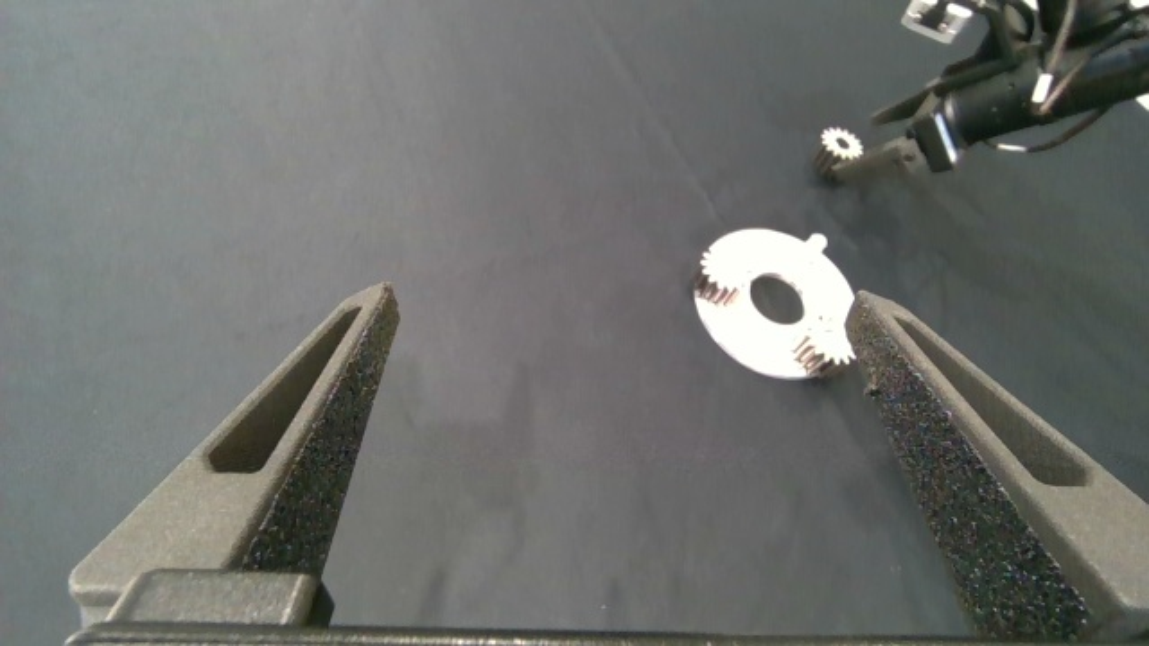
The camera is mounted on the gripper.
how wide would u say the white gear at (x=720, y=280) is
Roughly 0.036 m.
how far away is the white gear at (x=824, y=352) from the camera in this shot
That's 0.452 m.
